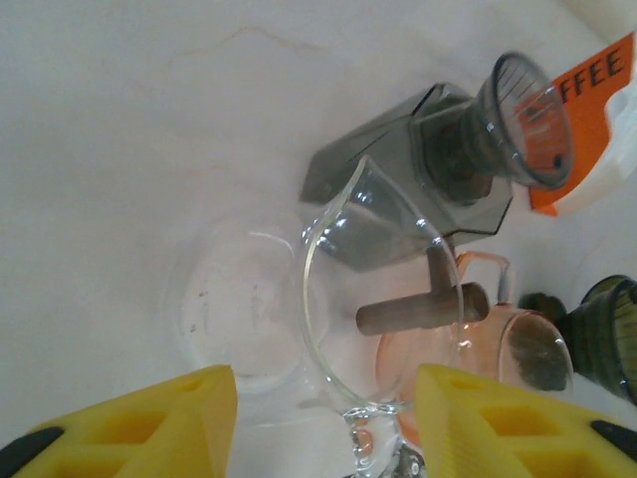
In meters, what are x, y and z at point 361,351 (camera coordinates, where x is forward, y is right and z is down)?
(0.260, 0.028, 0.074)

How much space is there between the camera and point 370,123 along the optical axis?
0.729 ft

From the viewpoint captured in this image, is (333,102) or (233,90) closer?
(233,90)

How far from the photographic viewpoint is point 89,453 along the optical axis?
0.058 meters

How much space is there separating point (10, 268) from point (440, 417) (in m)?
0.181

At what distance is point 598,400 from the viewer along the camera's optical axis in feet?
1.381

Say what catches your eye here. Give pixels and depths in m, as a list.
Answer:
- orange label [589,105]: 0.367 m
- wooden handle [408,313]: 0.214 m

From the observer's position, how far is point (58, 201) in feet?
0.590

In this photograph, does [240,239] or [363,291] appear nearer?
[240,239]

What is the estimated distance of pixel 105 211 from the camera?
0.190m

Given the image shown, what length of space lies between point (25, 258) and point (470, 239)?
8.29 inches

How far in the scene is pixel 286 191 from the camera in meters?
0.250

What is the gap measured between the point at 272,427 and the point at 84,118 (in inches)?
7.46

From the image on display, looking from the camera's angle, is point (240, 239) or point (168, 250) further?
point (240, 239)

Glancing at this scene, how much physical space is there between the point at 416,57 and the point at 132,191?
28.3 centimetres

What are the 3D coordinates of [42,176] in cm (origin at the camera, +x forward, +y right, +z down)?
(17.8, -12.7, -2.8)

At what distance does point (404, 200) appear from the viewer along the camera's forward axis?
0.593ft

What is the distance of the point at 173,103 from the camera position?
0.220 meters
